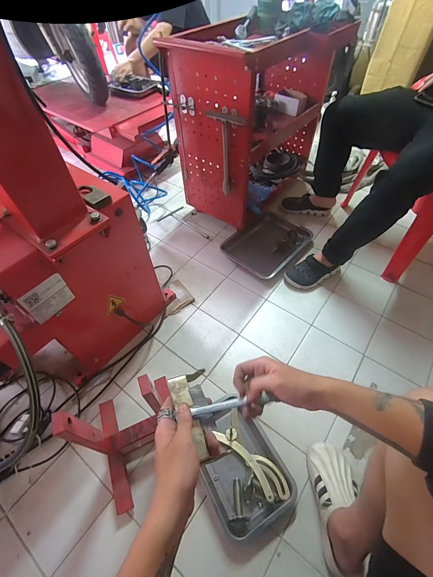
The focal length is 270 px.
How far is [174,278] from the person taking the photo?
1.250 metres

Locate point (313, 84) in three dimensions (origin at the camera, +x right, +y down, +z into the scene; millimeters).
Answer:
(528, -1109, 1456)

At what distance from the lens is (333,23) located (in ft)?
3.686

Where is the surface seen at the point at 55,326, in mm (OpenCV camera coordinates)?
(-478, 113, 798)

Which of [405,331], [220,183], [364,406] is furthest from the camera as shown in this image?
[220,183]

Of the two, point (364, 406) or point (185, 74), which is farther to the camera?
point (185, 74)

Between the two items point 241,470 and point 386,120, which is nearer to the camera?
point 241,470

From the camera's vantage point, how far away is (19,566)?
0.684 meters

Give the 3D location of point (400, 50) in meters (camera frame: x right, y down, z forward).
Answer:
(1.200, -1.549, 1.750)

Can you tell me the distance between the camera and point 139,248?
2.707 feet

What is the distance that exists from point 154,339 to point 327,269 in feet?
2.579

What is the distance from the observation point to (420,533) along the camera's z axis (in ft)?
1.158

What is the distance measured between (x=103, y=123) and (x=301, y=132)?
119.7 cm

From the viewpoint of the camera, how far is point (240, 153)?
105.4 cm

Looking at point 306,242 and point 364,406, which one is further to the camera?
point 306,242

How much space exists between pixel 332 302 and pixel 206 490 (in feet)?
2.667

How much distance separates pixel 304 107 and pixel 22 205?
1587 millimetres

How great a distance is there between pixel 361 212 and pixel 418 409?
82.4cm

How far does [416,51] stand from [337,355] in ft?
6.797

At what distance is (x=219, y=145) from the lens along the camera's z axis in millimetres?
1099

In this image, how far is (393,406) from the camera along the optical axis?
0.338m

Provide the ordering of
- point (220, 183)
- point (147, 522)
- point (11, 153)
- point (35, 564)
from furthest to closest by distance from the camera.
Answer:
point (220, 183)
point (35, 564)
point (11, 153)
point (147, 522)

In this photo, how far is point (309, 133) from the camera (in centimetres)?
162.5
